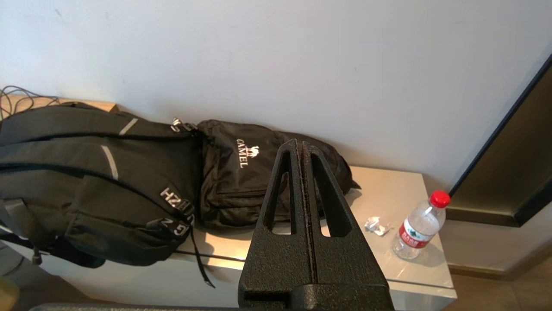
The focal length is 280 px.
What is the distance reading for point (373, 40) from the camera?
22.80 inches

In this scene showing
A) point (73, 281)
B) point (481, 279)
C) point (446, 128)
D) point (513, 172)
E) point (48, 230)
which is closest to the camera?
point (48, 230)

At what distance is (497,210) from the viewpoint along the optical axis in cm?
94.0

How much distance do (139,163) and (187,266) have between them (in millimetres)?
273

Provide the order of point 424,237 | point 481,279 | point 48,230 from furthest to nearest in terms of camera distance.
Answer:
1. point 481,279
2. point 424,237
3. point 48,230

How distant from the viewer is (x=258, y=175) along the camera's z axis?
66.7 centimetres

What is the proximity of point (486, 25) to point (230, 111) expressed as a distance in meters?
0.59

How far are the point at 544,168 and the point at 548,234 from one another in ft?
1.13

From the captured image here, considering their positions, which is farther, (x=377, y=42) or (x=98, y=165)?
(x=377, y=42)

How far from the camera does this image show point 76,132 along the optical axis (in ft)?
1.82

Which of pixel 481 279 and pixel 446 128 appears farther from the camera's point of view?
pixel 481 279

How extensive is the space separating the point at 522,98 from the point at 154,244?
2.740ft

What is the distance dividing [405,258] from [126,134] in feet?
2.18

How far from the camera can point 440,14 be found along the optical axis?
529 mm

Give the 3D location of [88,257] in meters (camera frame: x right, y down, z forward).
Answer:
(-0.400, 0.209, 0.594)

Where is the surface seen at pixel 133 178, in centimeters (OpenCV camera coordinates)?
(-26.7, 3.5, 52.5)

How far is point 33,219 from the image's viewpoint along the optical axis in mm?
480

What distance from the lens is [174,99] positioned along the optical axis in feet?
2.49

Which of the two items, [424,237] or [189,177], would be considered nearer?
[424,237]

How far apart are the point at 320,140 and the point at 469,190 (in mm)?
532

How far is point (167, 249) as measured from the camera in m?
0.54

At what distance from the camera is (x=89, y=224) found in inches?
19.19

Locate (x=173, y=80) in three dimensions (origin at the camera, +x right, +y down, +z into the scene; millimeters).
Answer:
(-261, -201, 714)
